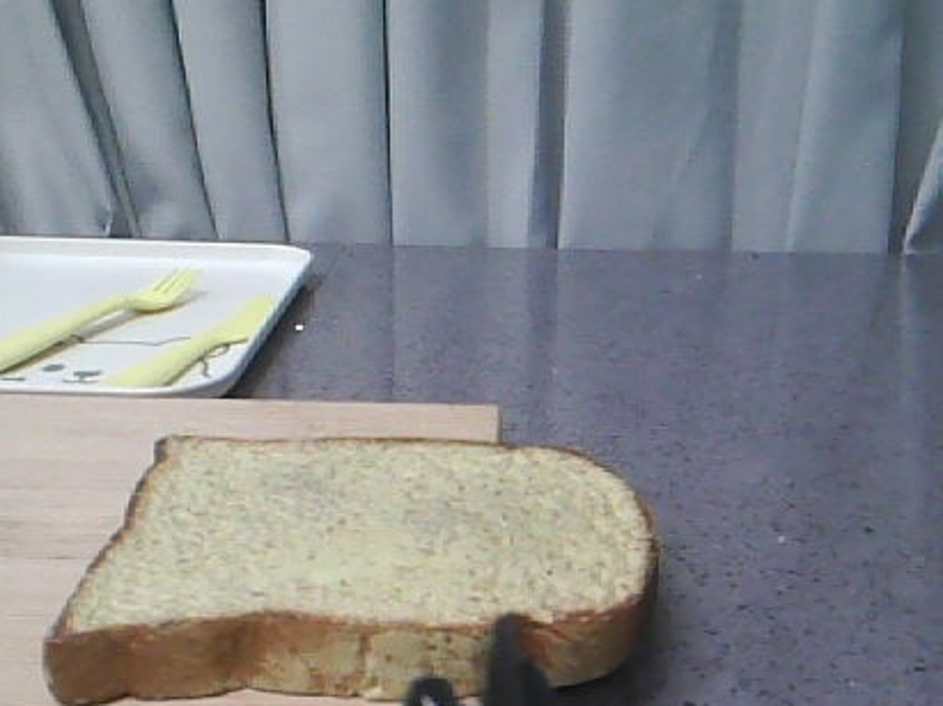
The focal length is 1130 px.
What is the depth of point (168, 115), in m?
0.743
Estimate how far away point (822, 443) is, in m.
0.446
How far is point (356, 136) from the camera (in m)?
0.744
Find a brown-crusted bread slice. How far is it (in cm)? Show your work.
Pixel: (306, 567)
Edge pixels: (86, 571), (655, 559)
Size in pixels = √((655 − 86)² + (571 − 559)²) = 569 px
Physical size ≈ 14.1 cm
Distance from the camera = focal length × physical size / size in pixels = 1130 × 14.1 / 569 = 28.0 cm
